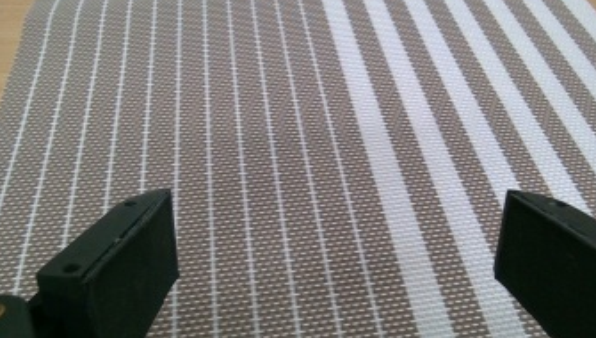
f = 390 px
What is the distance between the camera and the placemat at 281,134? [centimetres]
16.1 centimetres

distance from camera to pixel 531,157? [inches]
6.2 inches

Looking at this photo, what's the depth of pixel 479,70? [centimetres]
18.6 centimetres

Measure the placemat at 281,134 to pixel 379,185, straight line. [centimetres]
4.5 centimetres

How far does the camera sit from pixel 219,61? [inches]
7.3 inches

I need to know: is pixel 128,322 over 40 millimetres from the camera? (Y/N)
Y

